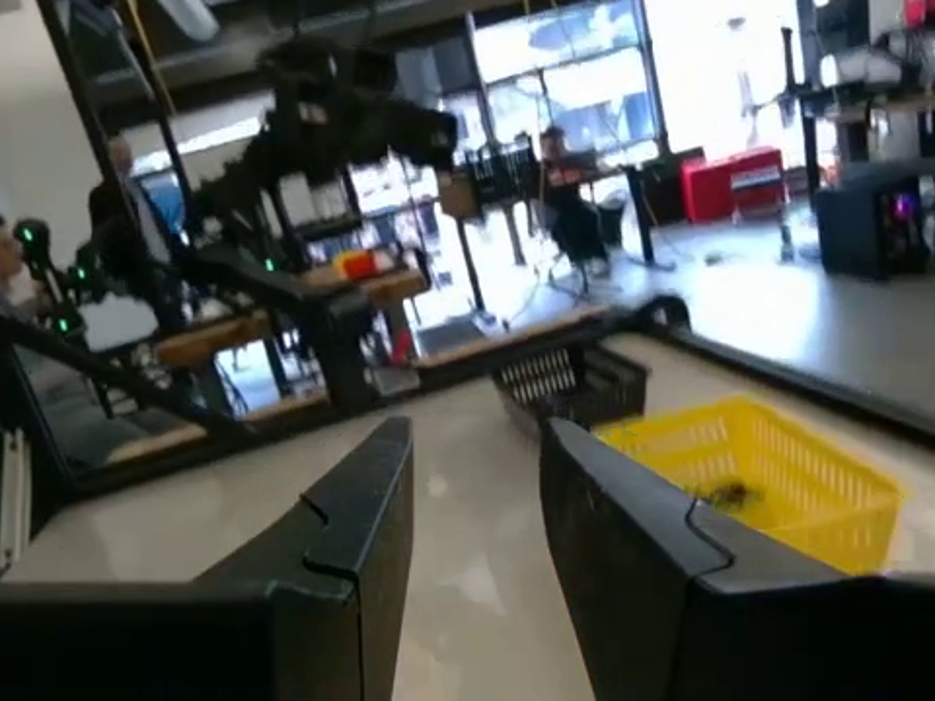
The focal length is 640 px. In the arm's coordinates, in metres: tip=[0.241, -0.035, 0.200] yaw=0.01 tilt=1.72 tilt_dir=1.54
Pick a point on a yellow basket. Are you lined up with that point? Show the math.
Yellow basket: at (727, 448)
Where the gripper would land if lowered straight down: below the image
Gap right in the image ~ 0.160 m
Gap up in the image ~ 0.301 m
Image right, in the arm's axes = (cos(yaw), sin(yaw)) = (cos(0.01), sin(0.01)) = (1.000, 0.010)
Image up, in the arm's axes = (-sin(yaw), cos(yaw)) = (-0.010, 1.000)
Move = gap right * image right + gap up * image up = 0.160 * (1.000, 0.010) + 0.301 * (-0.010, 1.000) = (0.157, 0.303) m
New position = tip + move = (0.241, -0.035) + (0.157, 0.303) = (0.398, 0.268) m
Length of the move = sqrt(0.157**2 + 0.303**2) = 0.341 m
Lined up (within 0.02 m)? 0.341 >= 0.02, so no
